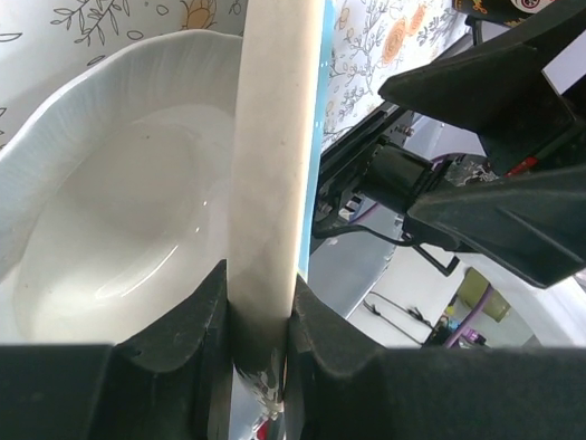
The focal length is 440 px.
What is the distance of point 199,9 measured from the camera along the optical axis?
7.17 inches

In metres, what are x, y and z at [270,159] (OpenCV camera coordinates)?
(-0.005, -0.014, 0.099)

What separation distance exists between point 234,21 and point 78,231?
0.394 feet

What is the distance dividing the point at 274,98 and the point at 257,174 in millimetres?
17

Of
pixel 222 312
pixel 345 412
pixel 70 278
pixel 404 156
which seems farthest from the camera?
pixel 404 156

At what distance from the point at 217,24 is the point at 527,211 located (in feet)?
0.528

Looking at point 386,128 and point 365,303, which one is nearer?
point 386,128

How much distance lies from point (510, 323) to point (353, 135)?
2.916 m

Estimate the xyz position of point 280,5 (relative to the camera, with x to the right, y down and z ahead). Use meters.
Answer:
(-0.003, -0.046, 0.093)

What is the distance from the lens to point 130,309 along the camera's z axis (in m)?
0.223

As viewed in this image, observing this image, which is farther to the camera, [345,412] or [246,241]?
[246,241]

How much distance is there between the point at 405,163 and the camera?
43.6 centimetres

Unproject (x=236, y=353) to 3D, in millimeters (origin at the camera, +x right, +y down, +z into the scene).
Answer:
(-15, 36, 117)

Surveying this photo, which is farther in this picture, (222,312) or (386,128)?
(386,128)

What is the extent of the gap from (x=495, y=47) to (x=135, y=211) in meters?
0.209

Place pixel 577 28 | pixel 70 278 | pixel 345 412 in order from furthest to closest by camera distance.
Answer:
pixel 577 28, pixel 70 278, pixel 345 412

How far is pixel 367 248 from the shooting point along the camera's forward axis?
0.735m

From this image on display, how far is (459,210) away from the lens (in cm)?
19.9

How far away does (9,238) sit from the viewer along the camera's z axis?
130mm

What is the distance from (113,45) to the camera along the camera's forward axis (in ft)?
0.515

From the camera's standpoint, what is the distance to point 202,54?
0.486 ft

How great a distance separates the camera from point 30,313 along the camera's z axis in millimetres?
177

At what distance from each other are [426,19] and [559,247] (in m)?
0.291
